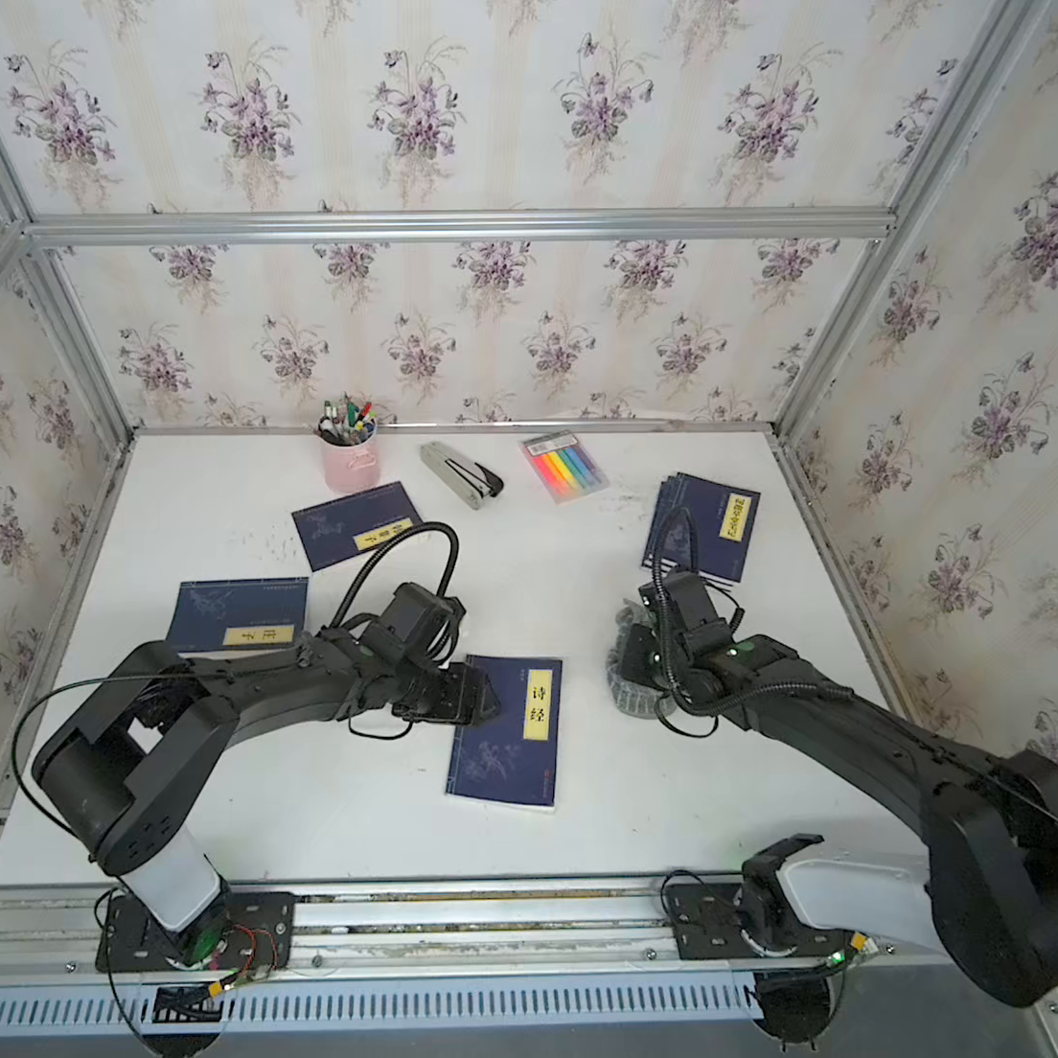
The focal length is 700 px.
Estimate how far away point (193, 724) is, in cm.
46.3
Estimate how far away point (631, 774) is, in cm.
86.0
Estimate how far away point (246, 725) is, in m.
0.525
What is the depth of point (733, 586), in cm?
100.9
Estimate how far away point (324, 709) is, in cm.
62.1
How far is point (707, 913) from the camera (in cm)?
75.2
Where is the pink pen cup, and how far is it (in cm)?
(351, 471), 108.1 cm
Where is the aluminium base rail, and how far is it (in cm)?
(619, 927), 76.4 cm
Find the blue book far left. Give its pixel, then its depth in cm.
(218, 616), 98.4 cm
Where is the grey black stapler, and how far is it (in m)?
(472, 489), 1.119 m
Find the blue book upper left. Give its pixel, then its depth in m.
(336, 531), 1.086 m
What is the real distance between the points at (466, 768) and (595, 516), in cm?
46.2
